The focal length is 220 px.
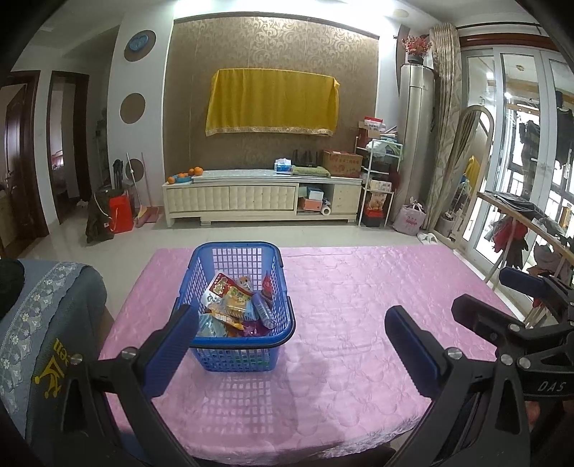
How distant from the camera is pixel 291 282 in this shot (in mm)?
551

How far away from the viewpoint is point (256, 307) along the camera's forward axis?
1.279ft

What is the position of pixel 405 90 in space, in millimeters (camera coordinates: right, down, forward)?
(1054, -1357, 1458)

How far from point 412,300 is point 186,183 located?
1626 mm

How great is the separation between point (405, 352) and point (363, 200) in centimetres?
188.1

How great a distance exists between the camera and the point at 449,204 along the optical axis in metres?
1.92

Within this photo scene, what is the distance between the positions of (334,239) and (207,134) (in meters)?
1.34

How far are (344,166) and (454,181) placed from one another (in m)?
1.25

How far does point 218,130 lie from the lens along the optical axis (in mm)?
1598

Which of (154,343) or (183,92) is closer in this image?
(154,343)

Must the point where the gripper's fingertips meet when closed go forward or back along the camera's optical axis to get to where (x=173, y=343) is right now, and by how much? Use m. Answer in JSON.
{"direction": "back", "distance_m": 0.054}

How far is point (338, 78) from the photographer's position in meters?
1.55

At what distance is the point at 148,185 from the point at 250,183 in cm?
104.1

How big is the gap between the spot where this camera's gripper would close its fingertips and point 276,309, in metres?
0.25

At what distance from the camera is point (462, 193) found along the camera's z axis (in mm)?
2008

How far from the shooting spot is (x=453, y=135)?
56.37 inches

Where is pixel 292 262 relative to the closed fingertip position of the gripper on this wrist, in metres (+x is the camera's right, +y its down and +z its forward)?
(0.010, 0.030, 0.495)

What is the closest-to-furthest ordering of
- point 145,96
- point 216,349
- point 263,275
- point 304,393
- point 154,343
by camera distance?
point 154,343
point 216,349
point 304,393
point 263,275
point 145,96

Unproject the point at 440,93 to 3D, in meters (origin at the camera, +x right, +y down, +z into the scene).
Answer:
(1.396, -1.347, 1.328)

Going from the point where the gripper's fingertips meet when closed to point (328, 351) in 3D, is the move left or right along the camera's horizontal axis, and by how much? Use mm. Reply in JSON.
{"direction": "right", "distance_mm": 74}

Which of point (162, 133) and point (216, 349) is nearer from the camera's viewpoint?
point (216, 349)

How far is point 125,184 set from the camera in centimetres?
153.7

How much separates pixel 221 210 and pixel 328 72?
5.023 ft

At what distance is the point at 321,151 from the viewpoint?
74.69 inches

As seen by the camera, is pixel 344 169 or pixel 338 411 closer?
pixel 338 411

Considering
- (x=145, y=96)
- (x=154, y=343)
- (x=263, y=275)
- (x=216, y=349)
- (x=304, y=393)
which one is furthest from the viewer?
(x=145, y=96)

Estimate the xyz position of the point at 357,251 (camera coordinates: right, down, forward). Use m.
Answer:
(0.223, 0.038, 0.705)
